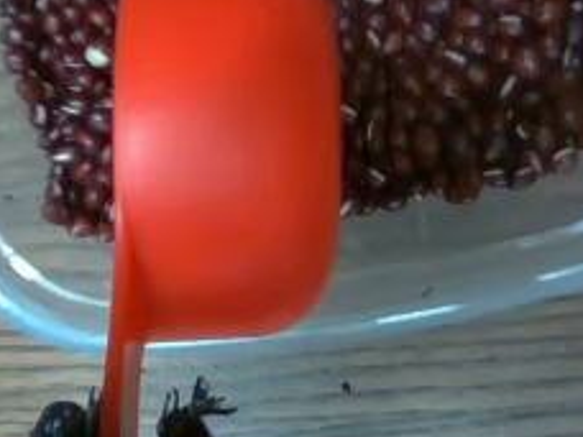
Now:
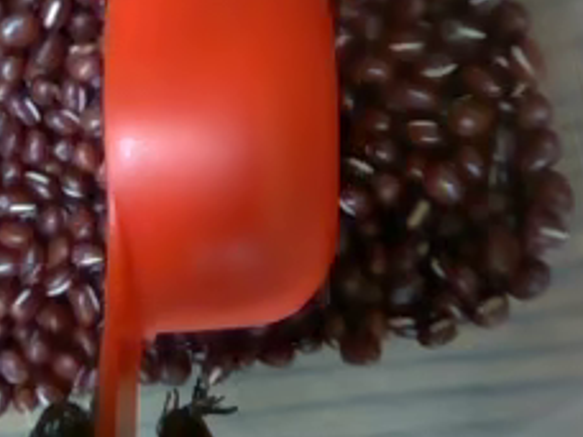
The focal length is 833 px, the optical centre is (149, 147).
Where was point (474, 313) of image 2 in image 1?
[549, 161]
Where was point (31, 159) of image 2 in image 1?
hidden
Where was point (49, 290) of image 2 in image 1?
hidden
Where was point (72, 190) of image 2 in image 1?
hidden
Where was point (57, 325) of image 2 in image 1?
hidden
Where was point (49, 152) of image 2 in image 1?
hidden
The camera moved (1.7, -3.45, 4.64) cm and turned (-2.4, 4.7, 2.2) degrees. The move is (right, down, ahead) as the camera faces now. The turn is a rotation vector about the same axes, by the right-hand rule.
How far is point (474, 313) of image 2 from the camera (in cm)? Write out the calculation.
Match in image 1: (549, 161)
Lens distortion: small
Corrected for the turn = (549, 161) rotated by (2.4, -4.7, -2.2) degrees = (468, 113)
Disparity in y = 113 − 313 = -200 px
Pixels from centre = 113 − 147 = -34 px
Depth = (focal length × move down − pixels from centre × move ahead) / disparity = (833 × (-3.45) − (-34) × 4.64) / (-200) = (-2873.85 − (-157.76)) / (-200) = -2716.09 / (-200) = 13.6 cm
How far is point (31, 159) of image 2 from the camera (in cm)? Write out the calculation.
Match in image 1: hidden, so can't triangulate
Depth by eye ≈ 14.8 cm
